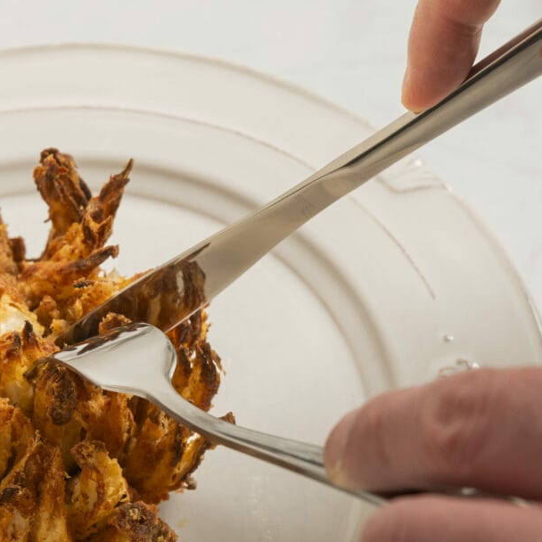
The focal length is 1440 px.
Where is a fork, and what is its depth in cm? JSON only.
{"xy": [151, 381], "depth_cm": 31.5}
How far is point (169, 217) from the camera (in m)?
0.420
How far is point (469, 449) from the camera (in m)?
0.246
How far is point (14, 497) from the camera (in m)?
0.318
